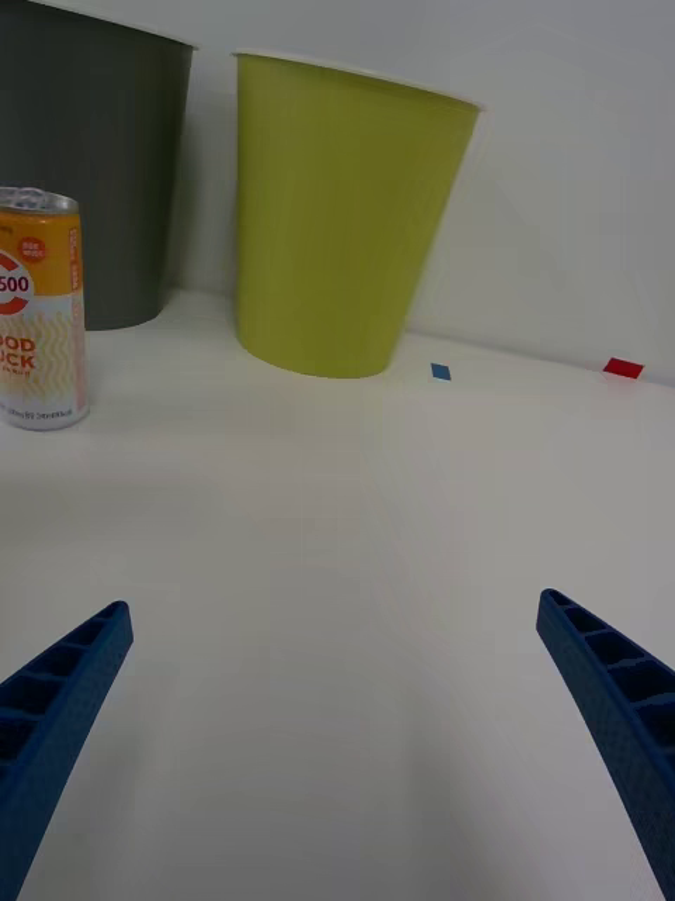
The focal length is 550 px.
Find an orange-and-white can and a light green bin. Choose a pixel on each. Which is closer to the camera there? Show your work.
Orange-and-white can: pixel (38, 310), depth ≈ 30.4 cm
Light green bin: pixel (345, 218), depth ≈ 41.8 cm
Depths: 30.4 < 41.8
Closer to the camera: orange-and-white can
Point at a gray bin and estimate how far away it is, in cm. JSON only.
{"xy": [87, 169], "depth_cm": 41.5}
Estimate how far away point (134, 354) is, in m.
0.469
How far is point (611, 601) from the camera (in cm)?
31.6
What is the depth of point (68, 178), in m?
0.413
